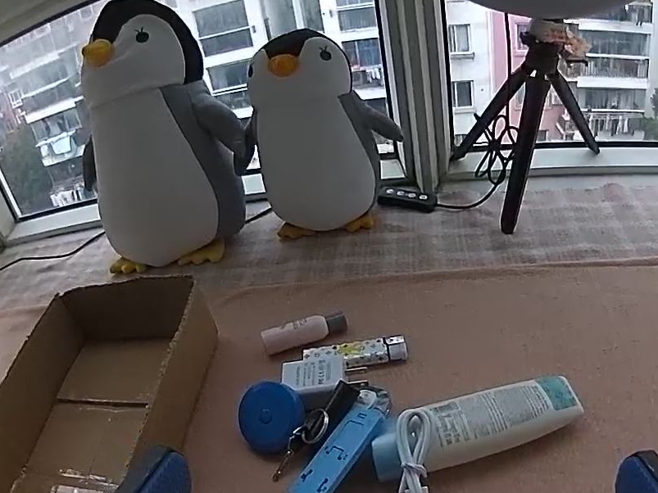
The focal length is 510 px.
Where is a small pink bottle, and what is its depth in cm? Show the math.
Pixel: (301, 332)
Edges: (263, 344), (347, 320)
Apparent size = sqrt((347 - 263)**2 + (344 - 320)**2) = 87 px
True size ~ 7.1 cm
Depth = focal length * true size / apparent size = 510 * 7.1 / 87 = 41.6 cm
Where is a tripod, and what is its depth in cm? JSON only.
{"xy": [527, 133], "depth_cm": 46.7}
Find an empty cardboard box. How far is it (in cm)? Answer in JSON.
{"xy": [190, 343], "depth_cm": 36.6}
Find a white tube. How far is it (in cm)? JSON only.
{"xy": [505, 413], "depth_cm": 31.4}
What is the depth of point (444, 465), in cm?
30.3
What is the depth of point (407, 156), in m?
0.572
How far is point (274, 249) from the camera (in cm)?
53.3
